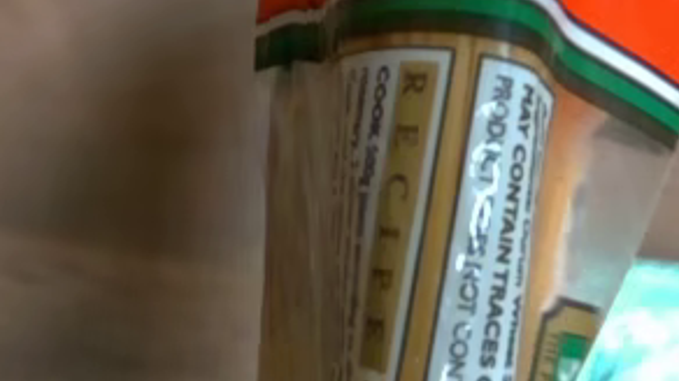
Of the pair pixel (415,228) and pixel (247,259), the one farther out is pixel (247,259).
distance from pixel (56,10) to pixel (143,363) is roughly 144 mm
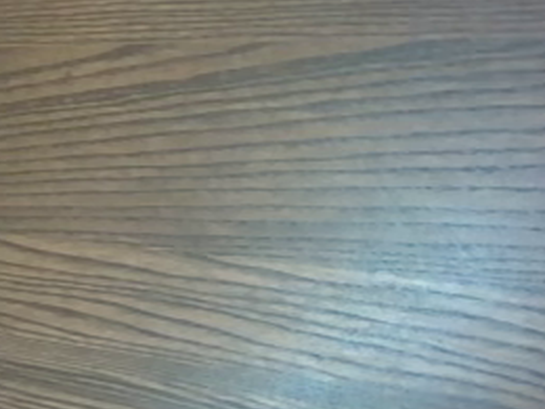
distance from pixel (13,282) to pixel (246,296) is roughly 139 mm
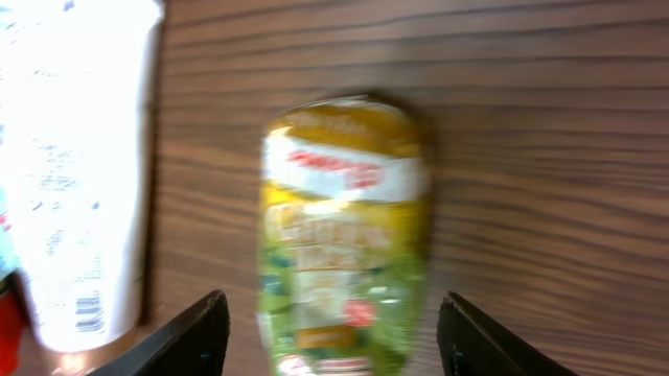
distance from pixel (389,268) to pixel (497,351) is roughly 63 mm
